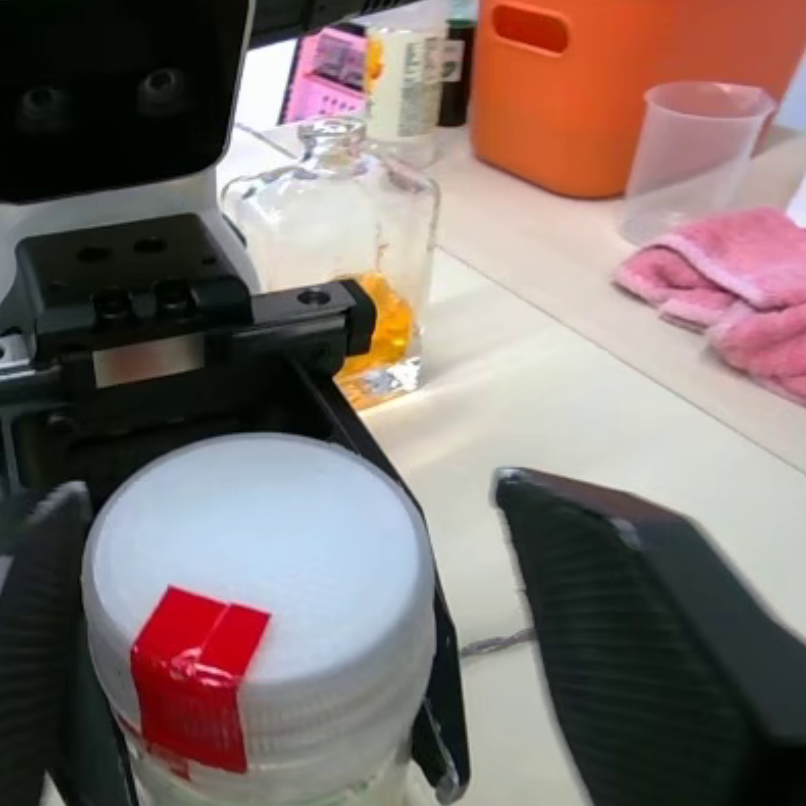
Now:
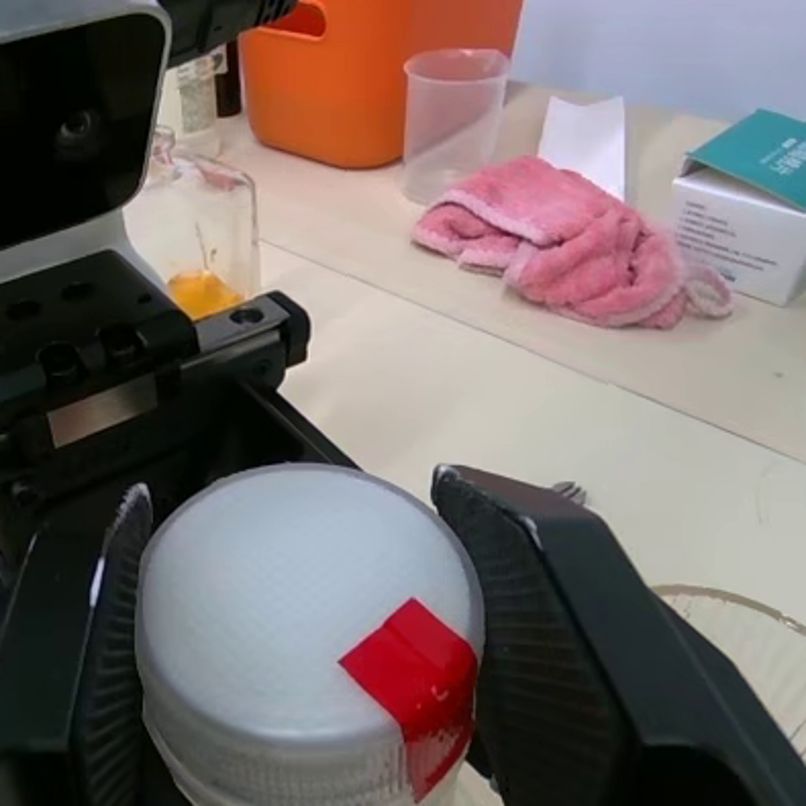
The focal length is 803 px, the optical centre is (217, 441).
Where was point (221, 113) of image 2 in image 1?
[442, 121]
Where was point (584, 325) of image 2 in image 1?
[790, 404]
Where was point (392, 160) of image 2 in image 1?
[614, 194]
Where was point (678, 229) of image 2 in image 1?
out of view
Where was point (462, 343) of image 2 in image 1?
[639, 397]
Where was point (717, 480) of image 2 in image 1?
out of view
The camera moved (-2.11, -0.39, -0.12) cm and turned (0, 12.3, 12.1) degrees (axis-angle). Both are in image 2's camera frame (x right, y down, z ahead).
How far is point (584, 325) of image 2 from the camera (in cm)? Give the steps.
Same point in image 1: (790, 404)
Lens distortion: too large to triangulate
Depth by eye ≈ 46.5 cm
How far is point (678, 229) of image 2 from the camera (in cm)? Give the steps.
Same point in image 1: out of view, so can't triangulate
Depth by eye ≈ 47.4 cm
